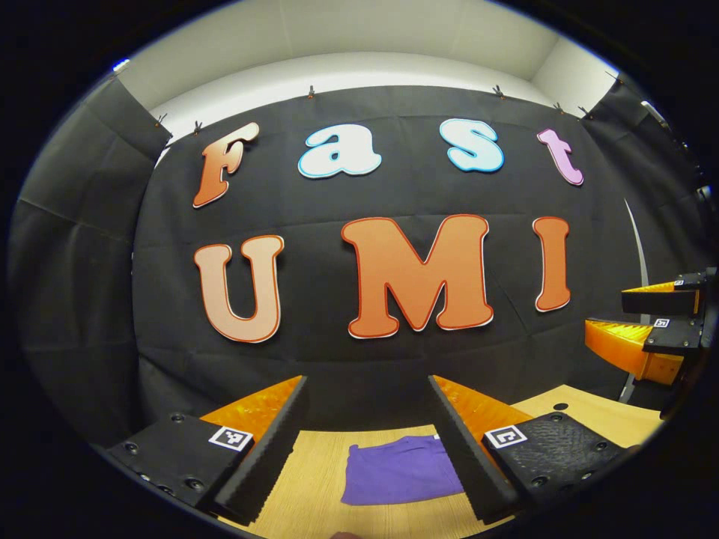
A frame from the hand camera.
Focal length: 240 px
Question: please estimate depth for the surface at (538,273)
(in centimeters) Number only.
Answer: 51.0

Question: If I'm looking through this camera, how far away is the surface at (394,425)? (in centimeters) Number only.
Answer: 54.4

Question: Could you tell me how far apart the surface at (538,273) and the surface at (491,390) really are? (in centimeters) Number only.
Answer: 38.7

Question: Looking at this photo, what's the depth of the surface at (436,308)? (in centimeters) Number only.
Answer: 52.6

